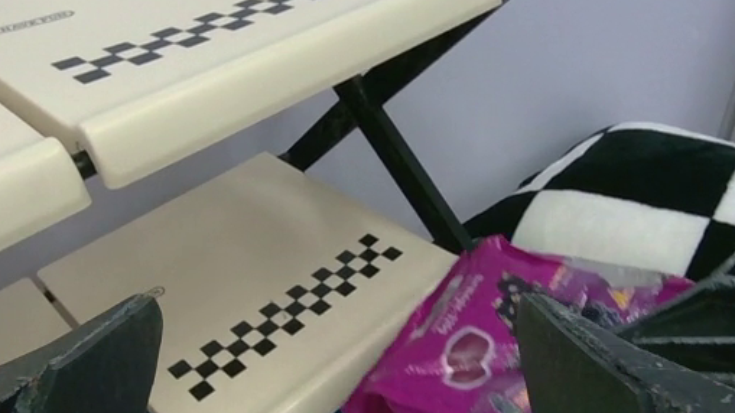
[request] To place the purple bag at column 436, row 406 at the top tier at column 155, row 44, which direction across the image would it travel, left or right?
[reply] Left
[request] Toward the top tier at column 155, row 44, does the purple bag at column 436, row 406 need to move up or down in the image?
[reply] Up
